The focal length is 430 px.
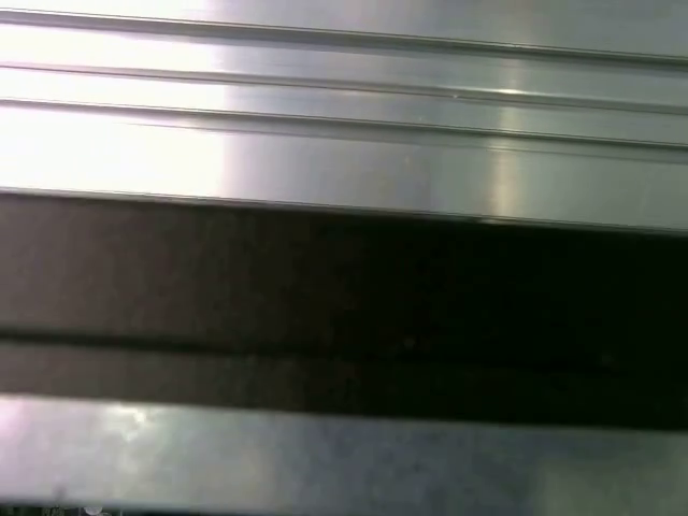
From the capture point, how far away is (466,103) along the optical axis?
194 millimetres

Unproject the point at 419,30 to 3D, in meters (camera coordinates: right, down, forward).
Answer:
(0.034, -0.103, 0.187)

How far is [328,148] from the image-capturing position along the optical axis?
19.6 cm

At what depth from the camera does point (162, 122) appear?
19.6cm

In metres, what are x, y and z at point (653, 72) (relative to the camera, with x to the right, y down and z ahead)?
(0.140, -0.086, 0.190)

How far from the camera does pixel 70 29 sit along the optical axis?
189mm

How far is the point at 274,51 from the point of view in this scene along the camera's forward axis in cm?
19.0

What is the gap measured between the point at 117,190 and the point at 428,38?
15.5cm

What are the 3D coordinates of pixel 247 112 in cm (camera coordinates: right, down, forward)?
(-4.4, -7.0, 19.7)

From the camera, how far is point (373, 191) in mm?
194

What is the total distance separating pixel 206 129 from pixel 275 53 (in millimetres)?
47

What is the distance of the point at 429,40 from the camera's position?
18.8 centimetres

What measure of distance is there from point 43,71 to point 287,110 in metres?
0.11

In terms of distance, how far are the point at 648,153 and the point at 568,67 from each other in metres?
0.05

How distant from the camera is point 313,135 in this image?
0.20 metres

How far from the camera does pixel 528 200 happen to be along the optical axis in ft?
0.63

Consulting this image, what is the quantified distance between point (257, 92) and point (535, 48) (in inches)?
4.99

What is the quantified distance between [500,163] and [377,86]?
0.07 m
